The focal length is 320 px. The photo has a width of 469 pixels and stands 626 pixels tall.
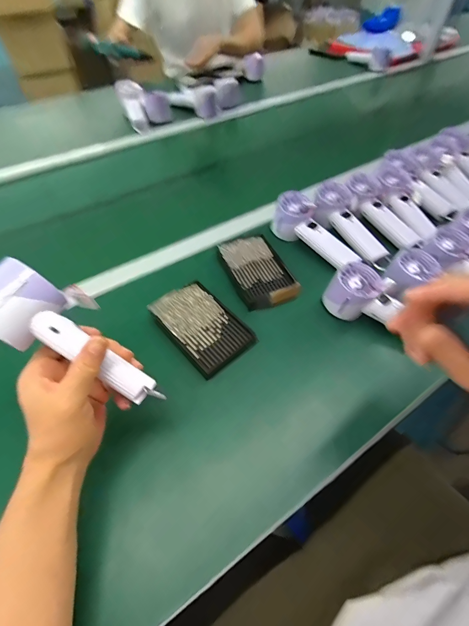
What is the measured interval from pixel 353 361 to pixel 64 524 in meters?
0.406

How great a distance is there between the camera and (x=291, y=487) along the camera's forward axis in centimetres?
50.0

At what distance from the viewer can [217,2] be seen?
1281 millimetres

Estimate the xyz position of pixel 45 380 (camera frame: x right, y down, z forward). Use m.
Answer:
(-0.169, 0.060, 0.282)

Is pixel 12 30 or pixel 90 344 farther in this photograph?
pixel 12 30

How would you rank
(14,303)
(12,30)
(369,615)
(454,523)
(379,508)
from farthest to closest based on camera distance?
1. (12,30)
2. (379,508)
3. (454,523)
4. (369,615)
5. (14,303)

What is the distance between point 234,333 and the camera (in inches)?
17.50

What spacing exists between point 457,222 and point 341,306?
28.2cm

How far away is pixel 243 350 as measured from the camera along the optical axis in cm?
44.0

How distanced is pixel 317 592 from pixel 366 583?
0.240 feet

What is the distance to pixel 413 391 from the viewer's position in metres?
0.448

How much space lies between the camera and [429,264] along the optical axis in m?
0.474

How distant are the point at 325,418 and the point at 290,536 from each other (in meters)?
0.190

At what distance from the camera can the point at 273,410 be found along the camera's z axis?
529mm

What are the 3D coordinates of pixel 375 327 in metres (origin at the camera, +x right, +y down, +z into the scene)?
(0.203, 0.021, 0.456)

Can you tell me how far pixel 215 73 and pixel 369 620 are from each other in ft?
4.758

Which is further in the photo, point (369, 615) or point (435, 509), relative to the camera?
point (435, 509)

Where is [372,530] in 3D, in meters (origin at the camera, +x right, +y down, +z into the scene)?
(0.209, 0.328, 0.477)

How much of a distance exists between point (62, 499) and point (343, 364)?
15.59 inches

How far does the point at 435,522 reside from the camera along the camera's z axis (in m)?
0.448

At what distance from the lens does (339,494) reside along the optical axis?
50.2cm

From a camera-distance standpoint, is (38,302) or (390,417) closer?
(38,302)

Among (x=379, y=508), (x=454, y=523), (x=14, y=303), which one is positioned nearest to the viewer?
(x=14, y=303)
